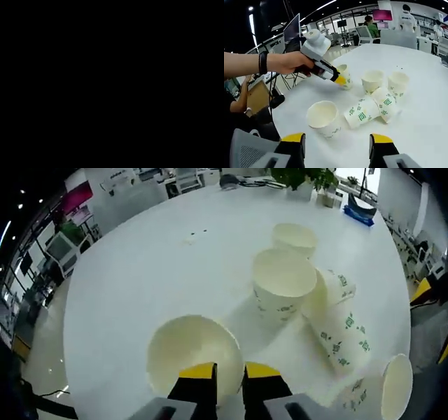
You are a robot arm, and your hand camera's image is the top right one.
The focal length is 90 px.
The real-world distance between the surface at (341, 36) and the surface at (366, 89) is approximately 17.7 feet.
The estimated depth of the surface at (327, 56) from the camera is 11.5 feet.
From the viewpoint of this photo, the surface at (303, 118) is 1.0 feet away.
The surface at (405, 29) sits 4.6 feet from the camera.
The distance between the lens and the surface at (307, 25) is 15.8 feet.
